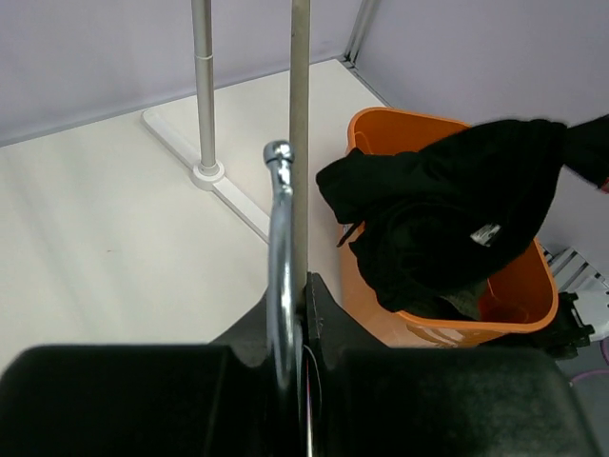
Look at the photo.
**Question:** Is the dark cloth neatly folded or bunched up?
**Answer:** Bunched up

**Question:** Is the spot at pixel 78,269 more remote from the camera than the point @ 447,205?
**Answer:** yep

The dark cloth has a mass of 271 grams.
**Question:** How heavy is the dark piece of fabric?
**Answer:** The dark fabric has a mass of 271 grams.

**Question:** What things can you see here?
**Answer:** There is a dark cloth, an orange bin, a white tabletop, upright poles on a white base, pale walls and black gripper parts.

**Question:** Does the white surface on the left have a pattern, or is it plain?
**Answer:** Plain, no pattern

